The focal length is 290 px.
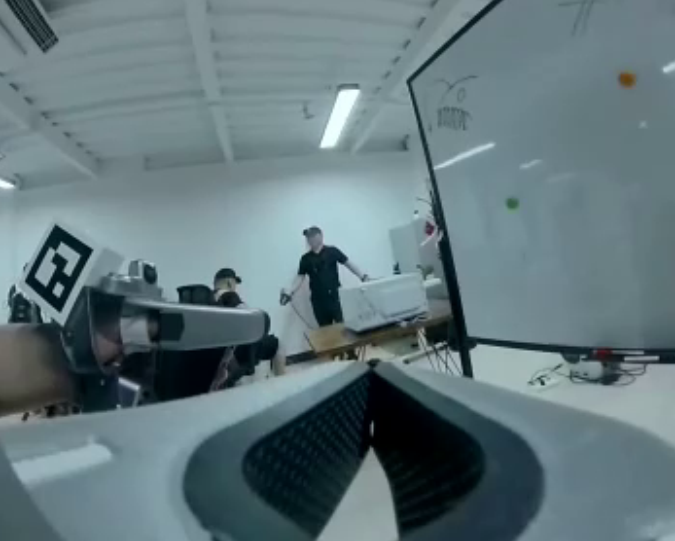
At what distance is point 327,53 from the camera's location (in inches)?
82.91

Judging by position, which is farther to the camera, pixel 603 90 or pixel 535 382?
pixel 535 382

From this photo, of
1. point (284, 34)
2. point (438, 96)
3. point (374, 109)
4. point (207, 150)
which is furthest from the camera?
point (207, 150)

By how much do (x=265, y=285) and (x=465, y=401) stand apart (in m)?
3.75

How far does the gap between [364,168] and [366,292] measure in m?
2.91

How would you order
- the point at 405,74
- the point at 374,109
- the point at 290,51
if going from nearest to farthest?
1. the point at 290,51
2. the point at 405,74
3. the point at 374,109

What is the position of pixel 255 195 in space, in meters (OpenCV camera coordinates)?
(-1.088, -0.957, 3.744)

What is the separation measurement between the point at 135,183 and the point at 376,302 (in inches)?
143.88

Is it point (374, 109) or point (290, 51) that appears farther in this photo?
point (374, 109)

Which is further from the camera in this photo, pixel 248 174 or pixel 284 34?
pixel 248 174

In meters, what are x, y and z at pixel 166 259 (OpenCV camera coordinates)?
(-2.148, -0.077, 3.514)

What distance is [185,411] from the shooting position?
0.236ft

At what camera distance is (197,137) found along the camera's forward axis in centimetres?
319.1

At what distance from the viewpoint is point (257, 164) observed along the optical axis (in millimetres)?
3771

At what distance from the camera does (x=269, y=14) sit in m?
1.60

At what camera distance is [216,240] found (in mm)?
3638

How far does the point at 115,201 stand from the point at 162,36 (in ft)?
8.31

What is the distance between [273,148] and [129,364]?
13.217 ft

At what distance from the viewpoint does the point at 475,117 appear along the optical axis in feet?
2.16

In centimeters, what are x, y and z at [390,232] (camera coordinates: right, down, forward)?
(72.4, -51.6, 399.5)

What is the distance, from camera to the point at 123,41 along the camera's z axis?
1540mm

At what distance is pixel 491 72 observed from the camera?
57.2 centimetres

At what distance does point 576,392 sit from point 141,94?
421.4 cm
